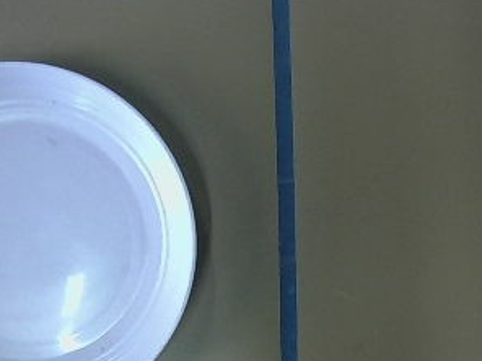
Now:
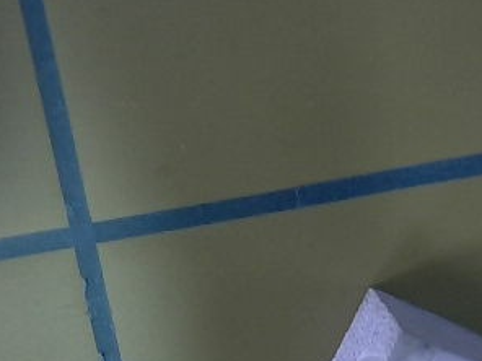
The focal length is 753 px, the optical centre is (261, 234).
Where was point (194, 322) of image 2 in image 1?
out of view
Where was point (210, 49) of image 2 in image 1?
[408, 266]
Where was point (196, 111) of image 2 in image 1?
[390, 308]
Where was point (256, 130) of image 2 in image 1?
[432, 329]
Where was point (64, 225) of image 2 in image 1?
out of view
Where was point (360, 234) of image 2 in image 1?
out of view
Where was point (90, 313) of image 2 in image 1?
out of view
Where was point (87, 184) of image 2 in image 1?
[300, 349]
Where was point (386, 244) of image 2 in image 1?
out of view
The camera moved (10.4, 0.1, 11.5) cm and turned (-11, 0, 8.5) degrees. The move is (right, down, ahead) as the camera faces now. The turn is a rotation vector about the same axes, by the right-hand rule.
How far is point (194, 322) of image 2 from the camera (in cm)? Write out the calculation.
In image 1: out of view, so can't triangulate
Depth ≈ 35.1 cm
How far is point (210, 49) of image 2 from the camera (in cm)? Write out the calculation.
In image 1: (408, 266)
Lens distortion: small
Corrected for the turn = (408, 266) rotated by (11, 0, -8.5) degrees = (402, 99)
Parallax in x = 402 - 210 = 192 px
Pixels from centre = 402 - 261 = 141 px
Depth = (focal length × move right - pixels from centre × move ahead) / parallax = (753 × 10.4 - 141 × 11.5) / 192 = (7831.2 - 1621.5) / 192 = 6209.7 / 192 = 32.3 cm
